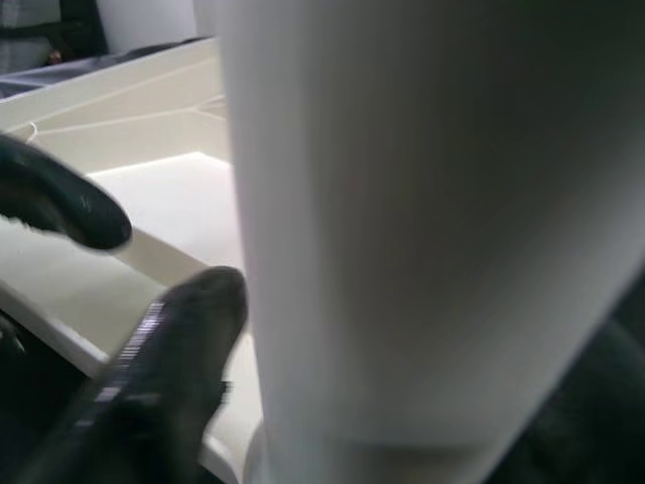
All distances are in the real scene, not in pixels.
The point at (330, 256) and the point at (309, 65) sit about 3.3 centimetres from each other.
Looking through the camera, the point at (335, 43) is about 6.1 centimetres away.
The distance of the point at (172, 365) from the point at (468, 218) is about 4.8 centimetres.
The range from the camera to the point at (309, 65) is 7.0 centimetres.
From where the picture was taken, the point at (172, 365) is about 6.1 centimetres away.
